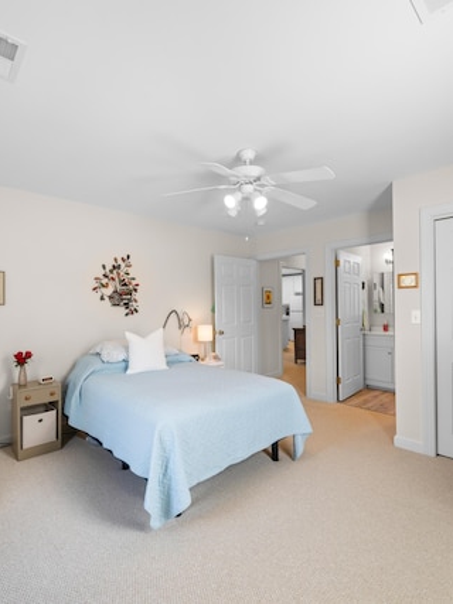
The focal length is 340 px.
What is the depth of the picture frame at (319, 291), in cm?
459.0
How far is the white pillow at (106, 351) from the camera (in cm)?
334.8
